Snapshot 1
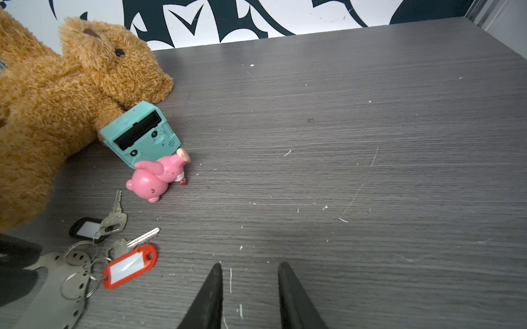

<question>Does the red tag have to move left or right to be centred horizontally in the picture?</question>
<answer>right</answer>
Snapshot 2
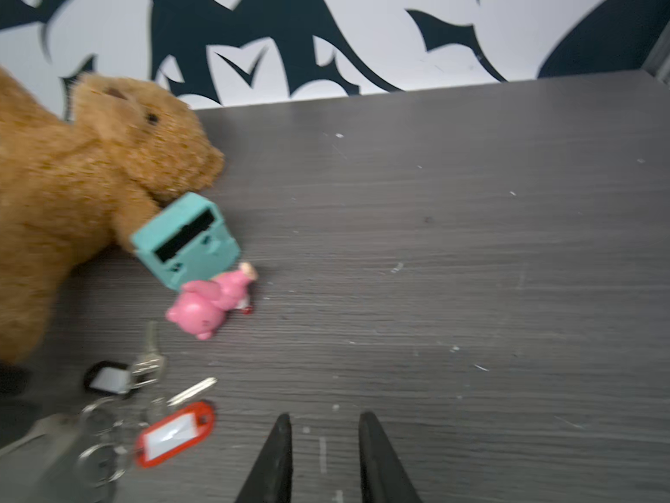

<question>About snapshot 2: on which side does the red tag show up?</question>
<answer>left</answer>
